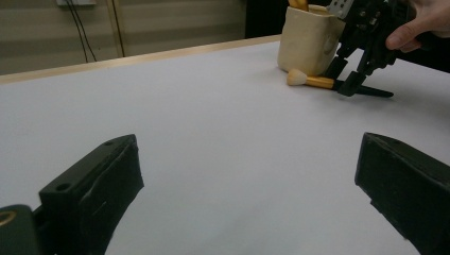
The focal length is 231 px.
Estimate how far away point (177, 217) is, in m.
0.186
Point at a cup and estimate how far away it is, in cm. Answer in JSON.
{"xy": [308, 40], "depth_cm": 37.5}
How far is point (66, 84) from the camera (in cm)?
34.8
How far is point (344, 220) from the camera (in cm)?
19.5
